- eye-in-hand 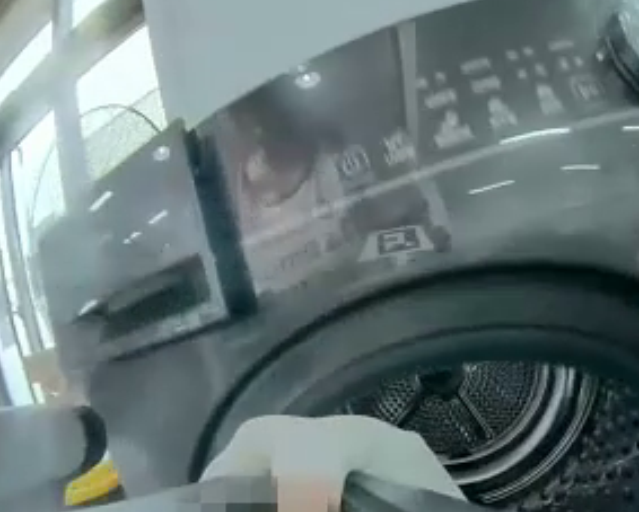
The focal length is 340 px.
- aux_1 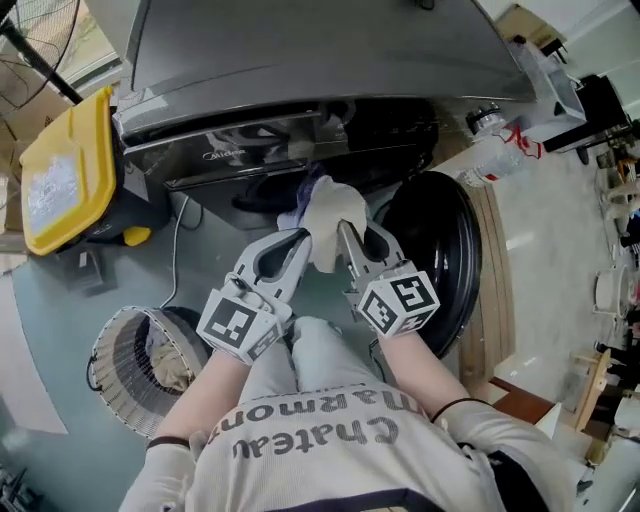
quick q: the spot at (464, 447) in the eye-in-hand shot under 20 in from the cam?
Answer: No
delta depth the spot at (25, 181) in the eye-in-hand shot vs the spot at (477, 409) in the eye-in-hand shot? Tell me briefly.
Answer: It's 54.2 in farther away.
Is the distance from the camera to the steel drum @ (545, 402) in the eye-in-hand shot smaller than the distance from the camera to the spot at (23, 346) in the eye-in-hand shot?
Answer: Yes
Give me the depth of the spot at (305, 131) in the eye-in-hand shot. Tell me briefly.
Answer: 7.9 in.
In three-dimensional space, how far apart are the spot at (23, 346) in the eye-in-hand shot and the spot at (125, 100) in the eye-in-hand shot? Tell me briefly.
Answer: Estimated: 71.2 in.
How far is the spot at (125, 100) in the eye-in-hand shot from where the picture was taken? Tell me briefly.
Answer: About 69.0 in.
